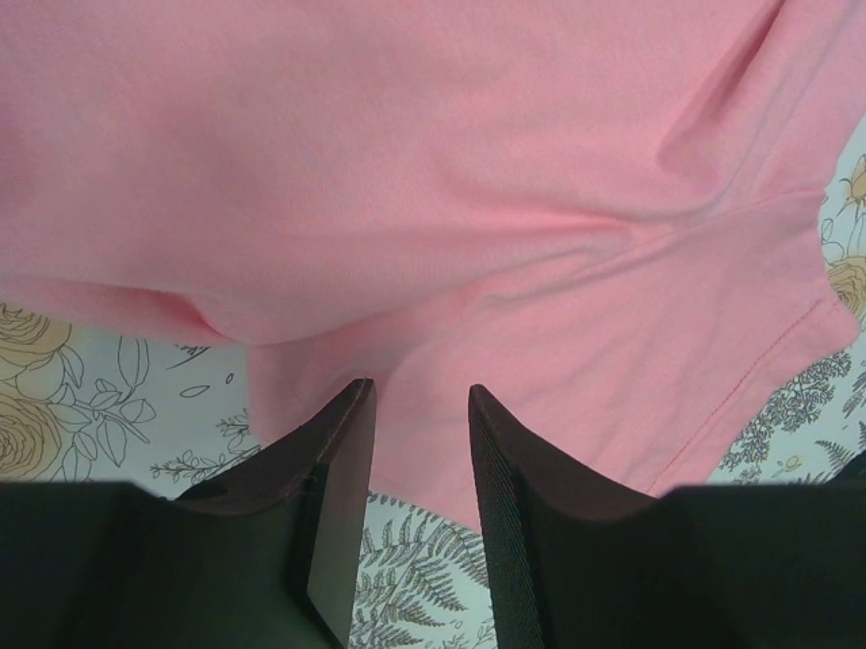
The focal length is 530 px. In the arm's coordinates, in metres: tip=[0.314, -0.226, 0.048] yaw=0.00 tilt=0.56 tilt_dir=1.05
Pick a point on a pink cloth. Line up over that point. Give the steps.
Pink cloth: pixel (545, 202)
Spot straight below the gripper: (391, 350)
Error right in the image ≈ 0.049 m
Error up in the image ≈ 0.047 m
Image right, in the arm's axes = (cos(yaw), sin(yaw)) = (cos(0.00), sin(0.00)) = (1.000, 0.000)
Image up, in the arm's axes = (-sin(yaw), cos(yaw)) = (0.000, 1.000)
Move = error right × image right + error up × image up = 0.049 × (1.000, 0.000) + 0.047 × (0.000, 1.000) = (0.049, 0.047) m
Target = tip + move = (0.314, -0.226) + (0.049, 0.047) = (0.363, -0.179) m
Length of the move = √(0.049² + 0.047²) = 0.068 m
Already lined up (within 0.02 m)? 0.068 ≥ 0.02, so no
